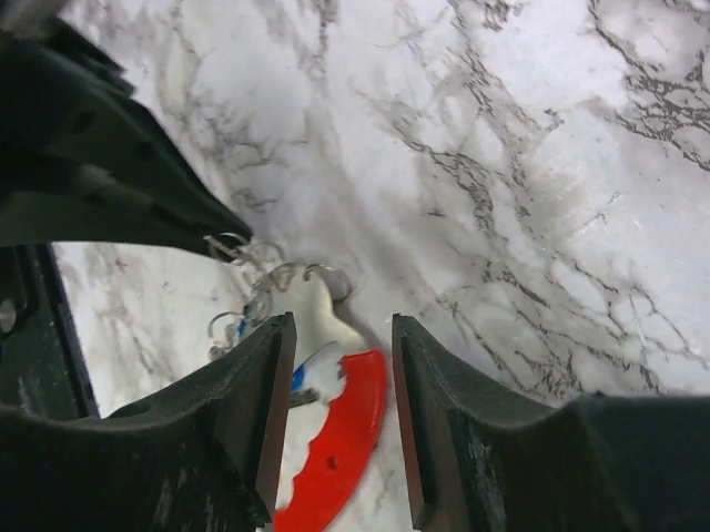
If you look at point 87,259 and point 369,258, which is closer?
point 369,258

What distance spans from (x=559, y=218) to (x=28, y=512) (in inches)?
6.65

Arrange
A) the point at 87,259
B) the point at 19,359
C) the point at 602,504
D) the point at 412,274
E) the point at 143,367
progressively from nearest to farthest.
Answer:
the point at 602,504, the point at 412,274, the point at 143,367, the point at 87,259, the point at 19,359

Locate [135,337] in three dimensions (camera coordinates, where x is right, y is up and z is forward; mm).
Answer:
(-153, -47, 297)

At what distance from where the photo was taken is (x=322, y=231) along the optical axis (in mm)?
219

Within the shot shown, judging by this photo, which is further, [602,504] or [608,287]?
[608,287]

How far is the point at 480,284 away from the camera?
6.98 inches

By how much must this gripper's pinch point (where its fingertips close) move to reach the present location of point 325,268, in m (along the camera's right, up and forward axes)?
(-0.011, 0.020, 0.068)

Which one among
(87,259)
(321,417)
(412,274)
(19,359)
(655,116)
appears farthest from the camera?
(19,359)

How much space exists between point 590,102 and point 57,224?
18.9 cm

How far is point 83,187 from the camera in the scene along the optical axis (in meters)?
0.141

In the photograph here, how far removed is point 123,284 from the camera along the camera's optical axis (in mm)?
307

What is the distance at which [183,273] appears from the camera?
0.274m

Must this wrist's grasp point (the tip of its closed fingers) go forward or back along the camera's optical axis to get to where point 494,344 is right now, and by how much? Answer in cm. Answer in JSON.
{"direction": "forward", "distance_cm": 2.5}

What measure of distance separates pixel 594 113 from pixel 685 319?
7.9cm

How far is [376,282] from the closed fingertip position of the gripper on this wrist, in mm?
57

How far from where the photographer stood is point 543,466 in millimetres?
33

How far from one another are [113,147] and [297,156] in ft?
0.350

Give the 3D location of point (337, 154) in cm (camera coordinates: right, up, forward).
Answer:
(-1.0, 5.7, 21.6)

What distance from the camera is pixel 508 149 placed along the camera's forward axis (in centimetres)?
17.4

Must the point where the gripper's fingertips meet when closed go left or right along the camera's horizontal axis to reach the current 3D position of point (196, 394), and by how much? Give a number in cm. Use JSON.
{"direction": "left", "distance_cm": 2.4}

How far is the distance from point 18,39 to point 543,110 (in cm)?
16.9

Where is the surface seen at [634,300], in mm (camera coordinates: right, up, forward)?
(96, -11, 150)

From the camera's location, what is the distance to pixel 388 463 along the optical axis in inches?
7.67

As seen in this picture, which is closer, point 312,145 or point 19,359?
point 312,145

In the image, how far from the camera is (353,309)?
20.8 cm

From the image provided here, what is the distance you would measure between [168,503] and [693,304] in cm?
16.0
